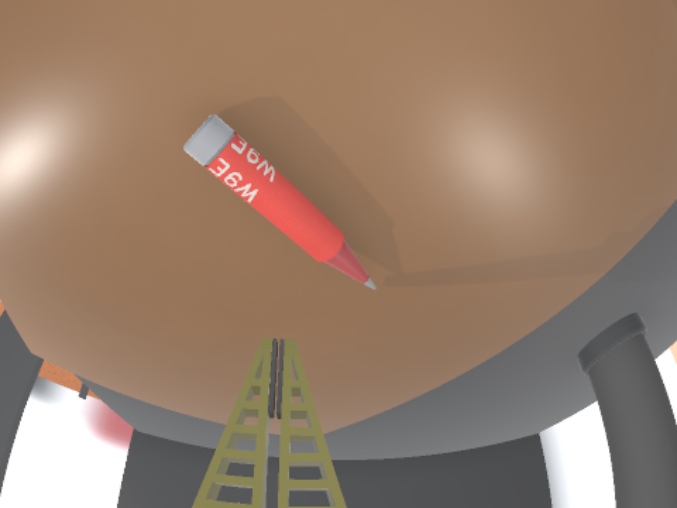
The nearer to the camera, of pixel (474, 21) and pixel (220, 412), is pixel (474, 21).
Relative to the camera, pixel (507, 359) sits at a depth of 0.22 m.
The z-distance from the camera to the marker at (272, 195) is 0.09 m.
